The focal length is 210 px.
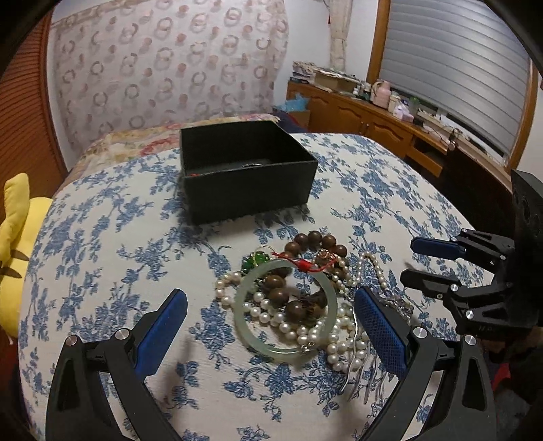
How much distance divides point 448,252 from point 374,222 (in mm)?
98

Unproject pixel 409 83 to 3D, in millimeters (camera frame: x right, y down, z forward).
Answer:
(1162, -1242, 1133)

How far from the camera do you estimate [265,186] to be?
0.192 m

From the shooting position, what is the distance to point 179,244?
0.178 meters

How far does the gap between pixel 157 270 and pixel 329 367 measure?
0.508 ft

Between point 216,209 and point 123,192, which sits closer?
point 216,209

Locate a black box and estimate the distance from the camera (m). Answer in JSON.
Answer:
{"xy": [247, 190], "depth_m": 0.187}

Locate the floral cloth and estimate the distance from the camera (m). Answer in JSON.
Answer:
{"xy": [118, 237], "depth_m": 0.173}

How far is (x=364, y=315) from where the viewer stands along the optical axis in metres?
0.093

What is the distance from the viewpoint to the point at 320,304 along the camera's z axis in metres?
0.139

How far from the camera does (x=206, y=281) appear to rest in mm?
157

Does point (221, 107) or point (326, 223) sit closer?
point (326, 223)

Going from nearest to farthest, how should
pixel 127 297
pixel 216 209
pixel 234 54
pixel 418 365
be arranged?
pixel 418 365, pixel 127 297, pixel 216 209, pixel 234 54

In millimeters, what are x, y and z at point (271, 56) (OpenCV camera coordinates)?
(1, -1735, 1540)

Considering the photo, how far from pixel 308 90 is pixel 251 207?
1998mm

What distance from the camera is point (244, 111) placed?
1.905 m

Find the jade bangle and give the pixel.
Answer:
[244,325]

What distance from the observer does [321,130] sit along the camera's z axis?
1.697 meters

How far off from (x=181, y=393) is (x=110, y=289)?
10.6cm

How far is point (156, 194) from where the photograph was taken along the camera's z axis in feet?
0.732
